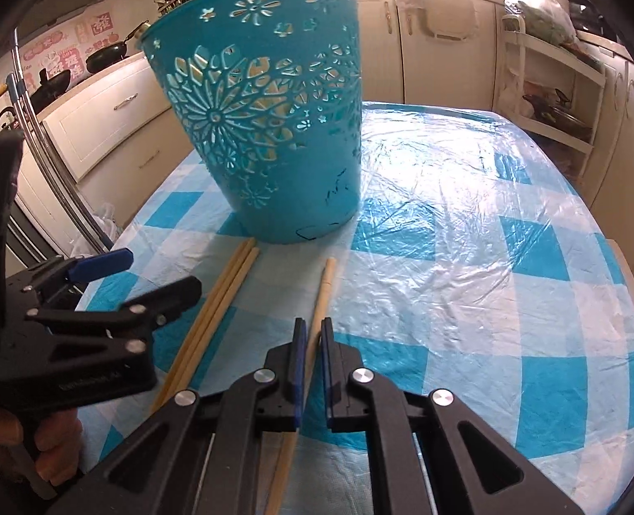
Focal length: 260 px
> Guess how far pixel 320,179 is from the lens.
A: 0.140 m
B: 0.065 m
A
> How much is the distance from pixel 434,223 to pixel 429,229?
0.008 m
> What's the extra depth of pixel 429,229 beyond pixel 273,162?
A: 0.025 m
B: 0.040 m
B
